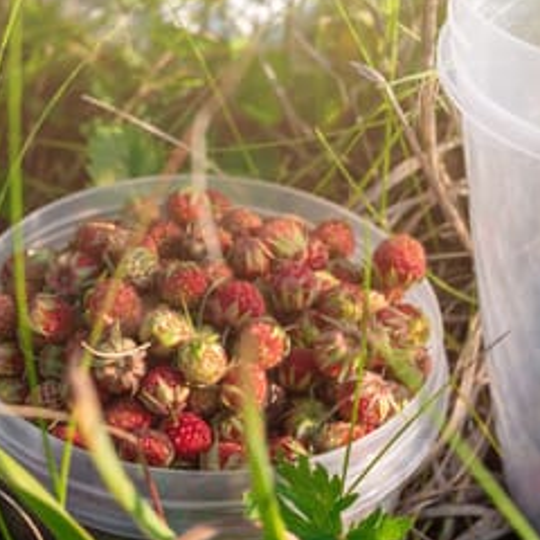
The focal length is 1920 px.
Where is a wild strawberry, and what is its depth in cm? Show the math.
Location: (370, 399)
Edges: (336, 401), (408, 397)
Size in pixels = √((408 − 336)² + (401 − 397)²) = 72 px
True size ≈ 1.5 cm
Depth = focal length × true size ÷ size in pixels = 1920 × 1.5 ÷ 72 = 40.0 cm
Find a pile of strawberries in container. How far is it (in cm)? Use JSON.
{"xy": [208, 331], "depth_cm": 40.1}
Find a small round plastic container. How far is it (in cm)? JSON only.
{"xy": [194, 487], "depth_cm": 38.5}
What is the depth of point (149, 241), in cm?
42.2
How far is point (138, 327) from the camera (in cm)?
40.2
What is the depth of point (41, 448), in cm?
39.3
